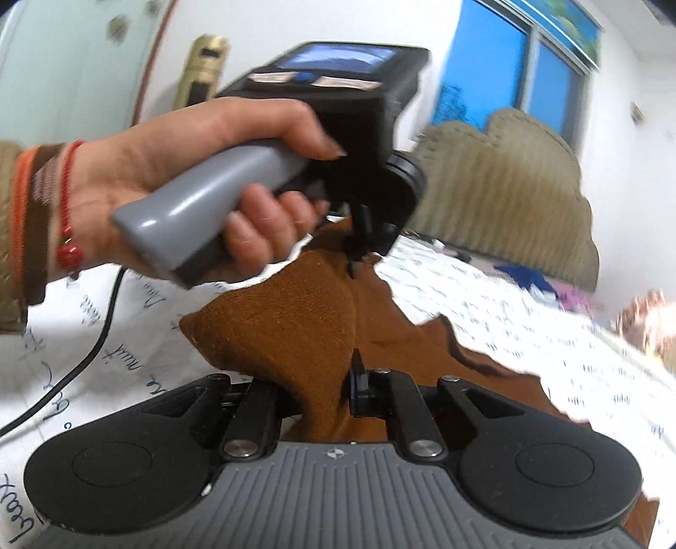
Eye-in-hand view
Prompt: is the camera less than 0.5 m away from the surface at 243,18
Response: nope

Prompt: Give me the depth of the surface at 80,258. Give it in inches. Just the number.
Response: 3.6

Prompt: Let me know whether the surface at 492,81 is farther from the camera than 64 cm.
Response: yep

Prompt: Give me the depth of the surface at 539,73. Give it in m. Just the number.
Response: 1.191

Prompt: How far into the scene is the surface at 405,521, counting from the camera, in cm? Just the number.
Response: 3.8

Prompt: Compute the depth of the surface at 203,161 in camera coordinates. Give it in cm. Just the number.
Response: 10.6

